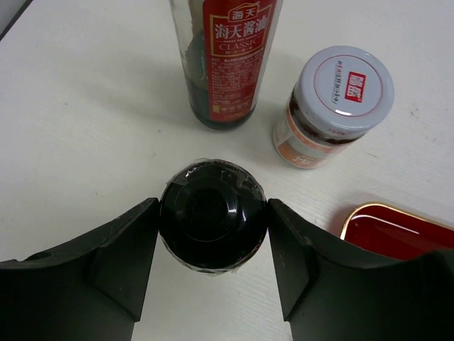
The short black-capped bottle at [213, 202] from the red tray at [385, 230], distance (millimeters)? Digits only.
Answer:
197
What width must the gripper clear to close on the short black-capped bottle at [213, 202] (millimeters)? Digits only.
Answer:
51
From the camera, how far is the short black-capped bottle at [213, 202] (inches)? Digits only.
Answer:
5
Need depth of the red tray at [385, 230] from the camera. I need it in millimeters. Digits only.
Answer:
246
